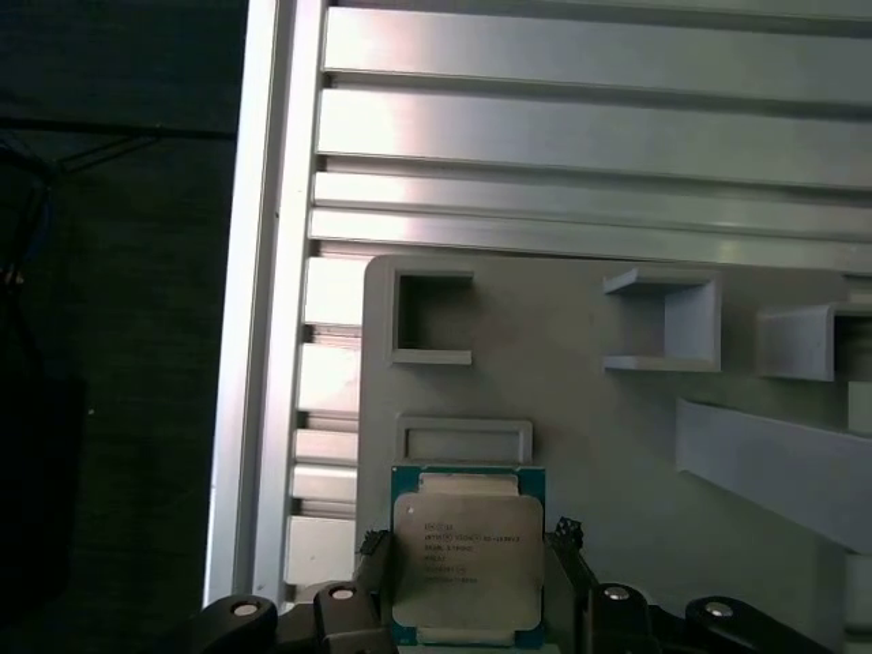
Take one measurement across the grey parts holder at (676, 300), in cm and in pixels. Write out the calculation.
Actual size ≈ 3.9 cm
Opposite edges: (662, 267), (662, 371)
Apparent size = 371 − 267 = 104 px
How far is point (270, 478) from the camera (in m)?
0.248
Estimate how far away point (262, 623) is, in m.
0.102
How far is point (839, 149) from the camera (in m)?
0.247
